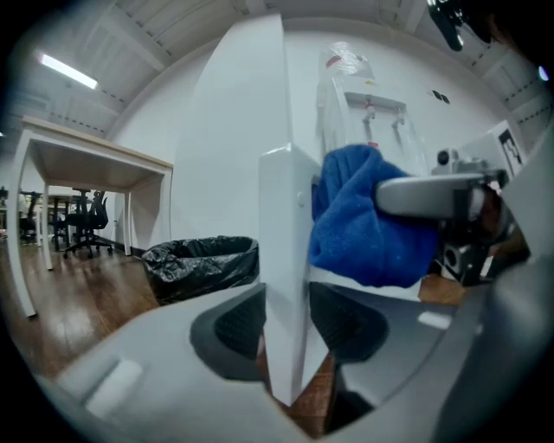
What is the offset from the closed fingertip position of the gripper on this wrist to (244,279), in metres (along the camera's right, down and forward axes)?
(-0.067, 0.044, 0.087)

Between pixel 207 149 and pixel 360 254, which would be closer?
pixel 360 254

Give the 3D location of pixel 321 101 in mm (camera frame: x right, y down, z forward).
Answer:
(199, -584, 493)

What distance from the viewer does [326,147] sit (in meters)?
0.54

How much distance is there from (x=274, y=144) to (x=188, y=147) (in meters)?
0.40

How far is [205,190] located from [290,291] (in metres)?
0.49

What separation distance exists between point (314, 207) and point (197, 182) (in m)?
0.51

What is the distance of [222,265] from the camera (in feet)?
0.59

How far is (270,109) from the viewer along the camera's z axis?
0.39 m

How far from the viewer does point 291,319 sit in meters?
0.09

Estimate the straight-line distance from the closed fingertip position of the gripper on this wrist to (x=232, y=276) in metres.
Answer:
0.12

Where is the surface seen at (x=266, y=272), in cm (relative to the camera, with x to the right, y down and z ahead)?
(-1.2, 4.1, 9.8)

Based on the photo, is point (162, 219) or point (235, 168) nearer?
point (235, 168)

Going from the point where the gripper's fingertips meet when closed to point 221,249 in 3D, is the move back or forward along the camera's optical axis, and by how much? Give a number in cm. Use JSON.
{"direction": "forward", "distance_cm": 24.0}

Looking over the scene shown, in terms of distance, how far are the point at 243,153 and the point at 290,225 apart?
0.42 metres

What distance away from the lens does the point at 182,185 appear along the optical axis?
46.8 centimetres

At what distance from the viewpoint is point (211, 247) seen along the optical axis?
34.4 cm

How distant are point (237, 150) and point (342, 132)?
346 mm

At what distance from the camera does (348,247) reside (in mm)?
75

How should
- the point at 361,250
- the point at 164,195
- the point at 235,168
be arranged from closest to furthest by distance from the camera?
the point at 361,250
the point at 235,168
the point at 164,195

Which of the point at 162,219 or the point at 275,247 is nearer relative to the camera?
the point at 275,247

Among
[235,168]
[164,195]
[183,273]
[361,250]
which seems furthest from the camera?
[164,195]

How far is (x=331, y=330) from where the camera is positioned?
6.7 cm

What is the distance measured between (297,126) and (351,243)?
73.3 cm

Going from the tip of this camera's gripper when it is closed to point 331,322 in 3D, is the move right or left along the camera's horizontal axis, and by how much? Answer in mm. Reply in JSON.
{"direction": "right", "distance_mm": 24}

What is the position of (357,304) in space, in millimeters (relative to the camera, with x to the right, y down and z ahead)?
(38, 42, 53)

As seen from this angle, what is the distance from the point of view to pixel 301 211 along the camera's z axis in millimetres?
96
